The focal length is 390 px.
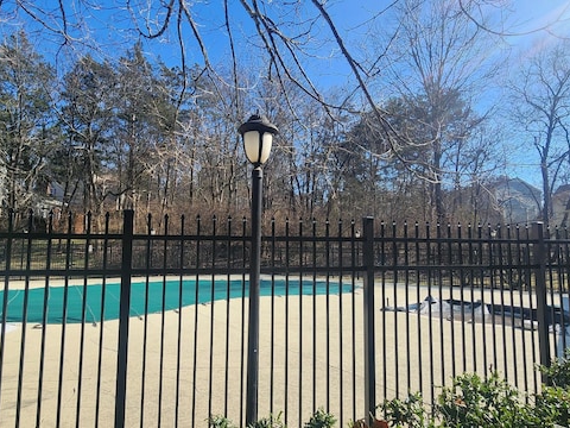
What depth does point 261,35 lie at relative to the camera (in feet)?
11.3

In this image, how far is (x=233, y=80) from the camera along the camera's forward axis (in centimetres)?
435

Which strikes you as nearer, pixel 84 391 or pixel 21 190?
pixel 84 391

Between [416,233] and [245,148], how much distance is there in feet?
5.40

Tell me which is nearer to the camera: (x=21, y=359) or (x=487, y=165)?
(x=21, y=359)

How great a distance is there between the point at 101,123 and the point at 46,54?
23.4m

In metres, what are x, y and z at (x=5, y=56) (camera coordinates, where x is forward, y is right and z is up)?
(3.52, -2.60, 1.46)

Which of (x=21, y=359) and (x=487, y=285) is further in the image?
(x=487, y=285)

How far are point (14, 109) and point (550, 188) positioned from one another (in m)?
32.6

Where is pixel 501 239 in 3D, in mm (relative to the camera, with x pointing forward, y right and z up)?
(3842, 2097, -248)

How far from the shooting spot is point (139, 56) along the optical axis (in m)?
4.36

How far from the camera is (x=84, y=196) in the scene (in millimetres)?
26321

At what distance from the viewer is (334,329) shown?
786 centimetres

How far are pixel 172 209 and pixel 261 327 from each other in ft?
47.6

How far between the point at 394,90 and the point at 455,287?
10.3 metres

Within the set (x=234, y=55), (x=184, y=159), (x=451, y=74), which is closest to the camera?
(x=234, y=55)

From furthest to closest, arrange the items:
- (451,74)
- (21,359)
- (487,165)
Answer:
1. (487,165)
2. (451,74)
3. (21,359)

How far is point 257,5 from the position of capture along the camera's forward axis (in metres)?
3.22

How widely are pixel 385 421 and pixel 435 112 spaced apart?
5.51 meters

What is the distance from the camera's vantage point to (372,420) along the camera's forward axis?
292 centimetres

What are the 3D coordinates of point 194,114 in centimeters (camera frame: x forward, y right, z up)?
(557, -132, 143)

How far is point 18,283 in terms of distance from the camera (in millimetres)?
17401

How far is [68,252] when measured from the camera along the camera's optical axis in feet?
8.41
